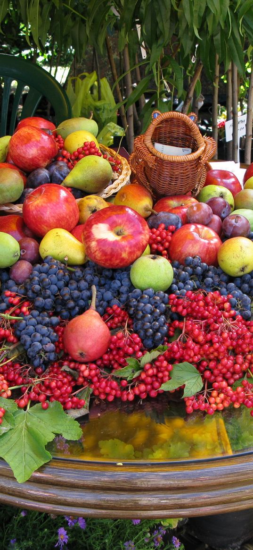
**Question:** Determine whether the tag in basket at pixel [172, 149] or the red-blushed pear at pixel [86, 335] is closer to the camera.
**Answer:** red-blushed pear

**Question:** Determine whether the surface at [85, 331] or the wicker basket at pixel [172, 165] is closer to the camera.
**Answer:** surface at [85, 331]

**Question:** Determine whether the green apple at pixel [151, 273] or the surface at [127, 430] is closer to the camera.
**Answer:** surface at [127, 430]

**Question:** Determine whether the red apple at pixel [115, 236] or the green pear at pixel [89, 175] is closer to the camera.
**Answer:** red apple

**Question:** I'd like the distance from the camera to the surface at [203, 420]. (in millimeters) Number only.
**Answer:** 826

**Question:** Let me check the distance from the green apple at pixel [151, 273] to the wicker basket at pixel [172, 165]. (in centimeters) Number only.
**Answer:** 25.2

